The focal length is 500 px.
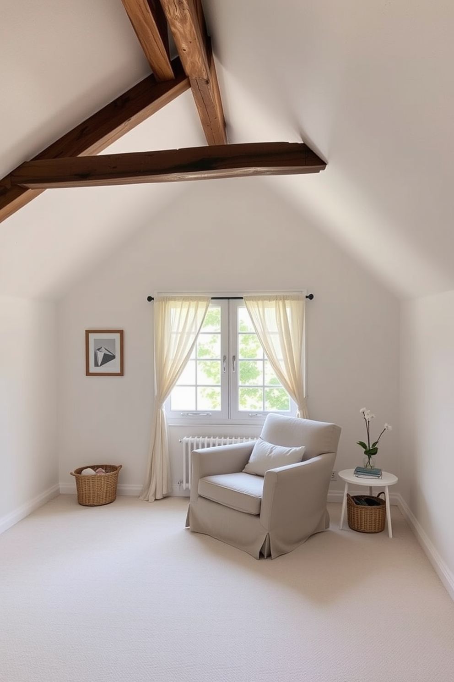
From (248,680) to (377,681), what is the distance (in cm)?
56

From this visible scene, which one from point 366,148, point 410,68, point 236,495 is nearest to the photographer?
point 410,68

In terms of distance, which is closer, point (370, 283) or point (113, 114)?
point (113, 114)

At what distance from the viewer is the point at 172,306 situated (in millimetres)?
4871

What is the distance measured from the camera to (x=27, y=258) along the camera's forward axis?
382 centimetres

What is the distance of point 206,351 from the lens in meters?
4.96

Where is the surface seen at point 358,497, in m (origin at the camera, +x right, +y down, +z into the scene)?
(1.07, 1.27, 4.09)

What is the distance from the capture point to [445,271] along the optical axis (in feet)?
9.36

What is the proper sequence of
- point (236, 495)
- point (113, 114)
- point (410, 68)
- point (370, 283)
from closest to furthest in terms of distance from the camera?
point (410, 68) < point (113, 114) < point (236, 495) < point (370, 283)

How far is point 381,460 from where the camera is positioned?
463 cm

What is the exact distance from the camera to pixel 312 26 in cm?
182

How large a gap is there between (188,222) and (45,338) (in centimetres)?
176

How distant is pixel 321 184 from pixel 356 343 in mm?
1790

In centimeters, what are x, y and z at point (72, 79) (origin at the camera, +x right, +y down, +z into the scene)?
(-80, -136, 262)

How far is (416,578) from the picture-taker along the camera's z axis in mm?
3162

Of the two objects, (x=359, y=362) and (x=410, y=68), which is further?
(x=359, y=362)

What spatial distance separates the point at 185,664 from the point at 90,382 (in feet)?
10.2

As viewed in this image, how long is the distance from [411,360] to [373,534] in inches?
55.9

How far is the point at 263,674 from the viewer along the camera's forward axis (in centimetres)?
226

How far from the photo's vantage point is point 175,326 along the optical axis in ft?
16.0

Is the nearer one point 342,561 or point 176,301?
point 342,561

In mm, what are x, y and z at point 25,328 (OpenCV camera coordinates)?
(-1764, -106, 4414)

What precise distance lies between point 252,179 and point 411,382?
7.65ft
